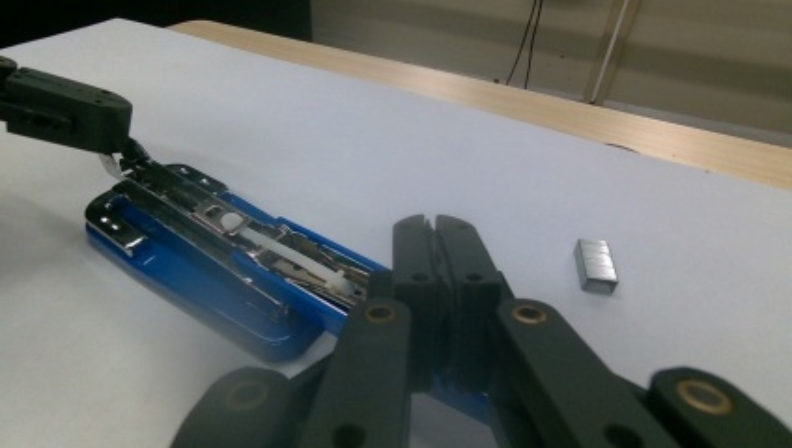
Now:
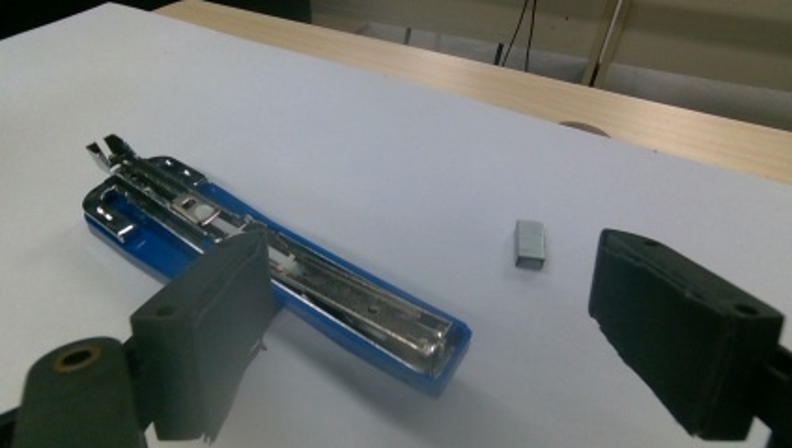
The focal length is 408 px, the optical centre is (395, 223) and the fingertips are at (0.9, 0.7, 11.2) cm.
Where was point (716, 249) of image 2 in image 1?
out of view
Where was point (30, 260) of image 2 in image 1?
[17, 275]
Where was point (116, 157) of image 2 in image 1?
[128, 162]
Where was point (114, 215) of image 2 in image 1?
[122, 225]
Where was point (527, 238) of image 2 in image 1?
[592, 258]
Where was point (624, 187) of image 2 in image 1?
[683, 207]
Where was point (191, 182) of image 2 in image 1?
[211, 191]
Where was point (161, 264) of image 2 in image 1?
[175, 281]
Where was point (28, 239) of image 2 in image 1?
[16, 252]
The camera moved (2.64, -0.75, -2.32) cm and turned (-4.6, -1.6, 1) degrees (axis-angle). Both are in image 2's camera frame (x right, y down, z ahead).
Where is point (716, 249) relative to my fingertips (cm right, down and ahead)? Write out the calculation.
In image 1: out of view, so can't triangulate
Estimated depth ~ 19.4 cm
Right of the camera ~ 15.5 cm
Down from the camera ~ 1.3 cm
Offset = (right, down, depth) - fingertips = (15.5, 1.3, 19.4) - (0.9, 0.7, 11.2) = (14.6, 0.6, 8.2) cm
Between the fingers? no
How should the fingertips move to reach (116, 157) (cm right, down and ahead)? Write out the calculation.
In image 1: (128, 162)
Lens distortion: small
Corrected for the turn = (128, 162) rotated by (4.6, 1.6, -1) degrees = (139, 134)
Disparity in x = 139 - 116 = 23 px
Pixels from centre = 139 - 395 = -256 px
Depth = (focal length * move right - pixels from centre * move ahead) / disparity = (408 * 2.64 - (-256) * (-2.32)) / 23 = (1077.12 - 593.92) / 23 = 483.2 / 23 = 21.0 cm
Right of the camera ~ -14.5 cm
Down from the camera ~ -3.4 cm
Offset = (right, down, depth) - fingertips = (-14.5, -3.4, 21.0) - (0.9, 0.7, 11.2) = (-15.4, -4.1, 9.8) cm
Between the fingers? no
